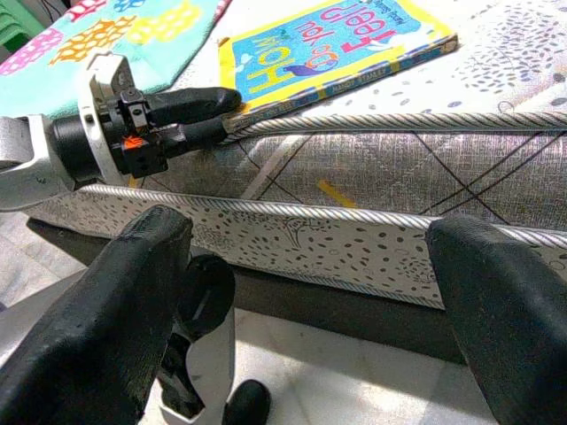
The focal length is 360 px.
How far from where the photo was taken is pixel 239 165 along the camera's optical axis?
11.73 inches

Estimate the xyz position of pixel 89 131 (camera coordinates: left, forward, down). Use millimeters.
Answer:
(127, 237, -51)

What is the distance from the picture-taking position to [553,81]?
211mm

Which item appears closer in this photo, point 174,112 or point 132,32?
point 174,112

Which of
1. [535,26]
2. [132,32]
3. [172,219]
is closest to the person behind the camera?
[172,219]

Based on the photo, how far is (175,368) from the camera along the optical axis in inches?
13.84

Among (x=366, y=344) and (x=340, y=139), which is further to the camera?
(x=366, y=344)

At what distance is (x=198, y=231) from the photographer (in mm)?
405

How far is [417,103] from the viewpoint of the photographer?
0.782 feet

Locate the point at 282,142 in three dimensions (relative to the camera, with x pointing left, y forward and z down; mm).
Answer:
(1, 272, -50)

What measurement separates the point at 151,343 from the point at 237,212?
0.253m

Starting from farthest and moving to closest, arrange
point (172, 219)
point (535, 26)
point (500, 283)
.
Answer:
point (535, 26)
point (172, 219)
point (500, 283)

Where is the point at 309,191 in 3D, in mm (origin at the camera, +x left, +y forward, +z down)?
(-20, 281, -13)

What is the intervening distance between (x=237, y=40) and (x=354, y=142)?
0.717 ft

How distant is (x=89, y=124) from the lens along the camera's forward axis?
9.40 inches

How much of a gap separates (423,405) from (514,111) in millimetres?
461

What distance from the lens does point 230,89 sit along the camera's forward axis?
0.282 meters

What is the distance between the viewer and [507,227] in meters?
0.221

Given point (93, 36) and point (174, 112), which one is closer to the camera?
point (174, 112)

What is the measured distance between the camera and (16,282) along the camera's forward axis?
0.924 metres

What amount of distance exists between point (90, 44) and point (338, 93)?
0.461m

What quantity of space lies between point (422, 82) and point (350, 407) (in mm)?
494

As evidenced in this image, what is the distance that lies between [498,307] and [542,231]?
0.183 metres
